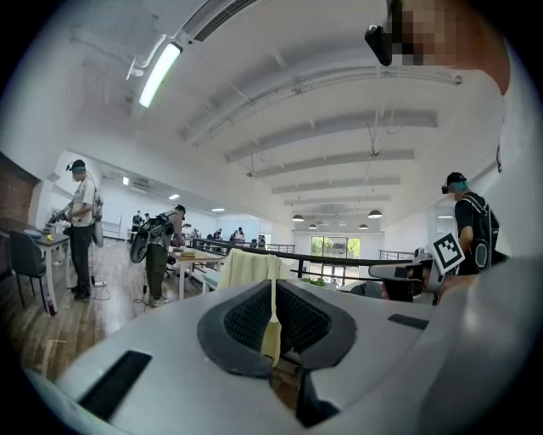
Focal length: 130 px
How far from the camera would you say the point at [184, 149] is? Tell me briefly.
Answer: Measured from the camera, the point at [184, 149] is 280.4 centimetres away.
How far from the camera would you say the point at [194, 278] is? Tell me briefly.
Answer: Measured from the camera, the point at [194, 278] is 290.3 centimetres away.
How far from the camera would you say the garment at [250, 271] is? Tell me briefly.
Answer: Measured from the camera, the garment at [250, 271] is 59.6 centimetres away.
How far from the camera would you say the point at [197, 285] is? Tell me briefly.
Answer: Measured from the camera, the point at [197, 285] is 252.8 centimetres away.
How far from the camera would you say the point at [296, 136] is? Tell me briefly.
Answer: Measured from the camera, the point at [296, 136] is 273.3 centimetres away.
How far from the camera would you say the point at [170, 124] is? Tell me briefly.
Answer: Measured from the camera, the point at [170, 124] is 226.7 centimetres away.
